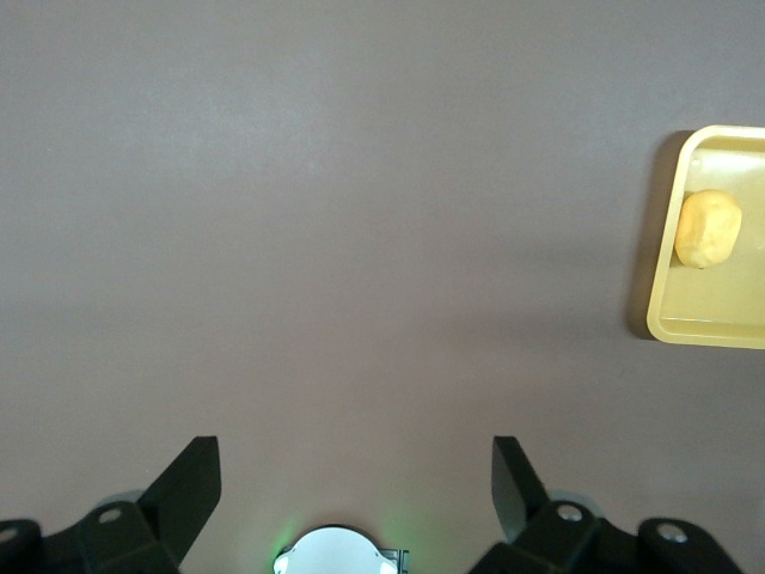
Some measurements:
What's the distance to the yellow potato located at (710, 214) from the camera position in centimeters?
53.1
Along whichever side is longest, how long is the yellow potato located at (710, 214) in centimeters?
9.1
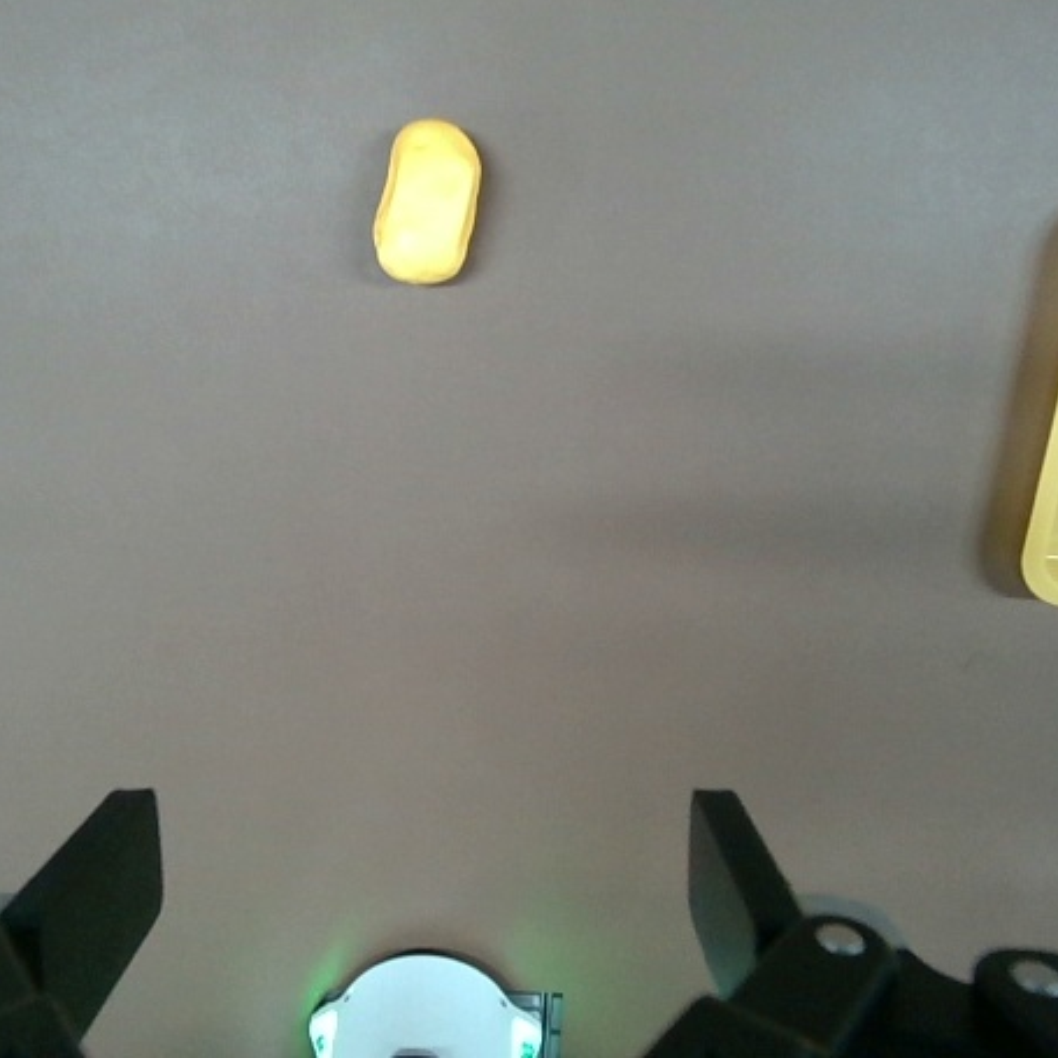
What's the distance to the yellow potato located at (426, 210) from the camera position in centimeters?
51.4
